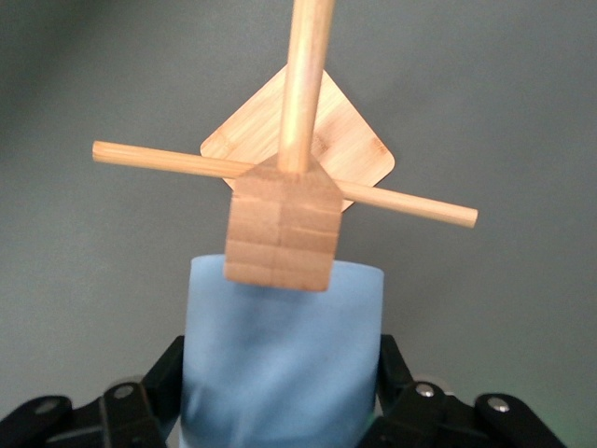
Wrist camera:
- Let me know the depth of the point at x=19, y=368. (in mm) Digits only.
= 475
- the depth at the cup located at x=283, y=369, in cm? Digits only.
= 11.3
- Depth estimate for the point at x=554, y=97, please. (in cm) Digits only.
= 40.0
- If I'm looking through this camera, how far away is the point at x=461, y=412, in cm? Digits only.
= 10.6
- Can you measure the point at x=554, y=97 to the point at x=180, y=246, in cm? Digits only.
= 46.4
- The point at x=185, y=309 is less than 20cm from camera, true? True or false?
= False.
